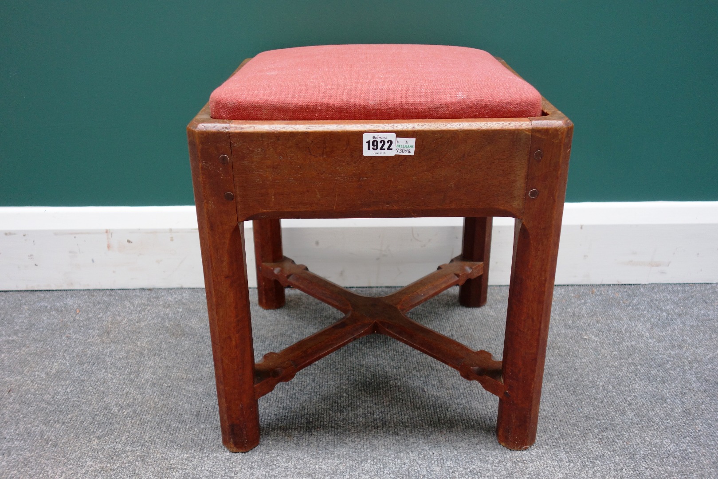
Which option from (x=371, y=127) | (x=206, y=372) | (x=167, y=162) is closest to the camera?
(x=371, y=127)

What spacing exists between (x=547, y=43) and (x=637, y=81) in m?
0.22

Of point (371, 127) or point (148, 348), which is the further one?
point (148, 348)

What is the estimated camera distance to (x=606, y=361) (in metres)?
1.11

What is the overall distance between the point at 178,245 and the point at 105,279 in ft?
0.64

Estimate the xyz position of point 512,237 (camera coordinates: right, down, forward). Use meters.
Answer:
(0.34, 0.00, 1.34)

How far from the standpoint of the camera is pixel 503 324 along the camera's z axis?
123 centimetres

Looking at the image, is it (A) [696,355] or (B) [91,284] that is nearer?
(A) [696,355]

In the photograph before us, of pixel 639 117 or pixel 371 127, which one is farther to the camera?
pixel 639 117

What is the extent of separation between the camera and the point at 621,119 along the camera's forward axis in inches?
49.8

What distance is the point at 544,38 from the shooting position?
1.18 m

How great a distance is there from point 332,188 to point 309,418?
0.42m

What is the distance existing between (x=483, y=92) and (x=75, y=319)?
98cm

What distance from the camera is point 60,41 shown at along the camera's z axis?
3.88 feet

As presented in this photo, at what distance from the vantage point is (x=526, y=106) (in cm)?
73

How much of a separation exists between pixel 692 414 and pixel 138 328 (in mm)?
1033

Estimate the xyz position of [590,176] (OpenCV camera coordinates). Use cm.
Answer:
(51, -14, 131)

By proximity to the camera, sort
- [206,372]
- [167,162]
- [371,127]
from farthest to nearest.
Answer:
[167,162], [206,372], [371,127]

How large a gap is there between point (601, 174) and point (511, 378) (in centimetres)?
65

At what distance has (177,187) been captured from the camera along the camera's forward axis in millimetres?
1304

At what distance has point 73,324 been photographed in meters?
1.23

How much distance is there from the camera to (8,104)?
48.5 inches

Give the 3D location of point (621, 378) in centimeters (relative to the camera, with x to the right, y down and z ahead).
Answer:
(47, 25, 106)
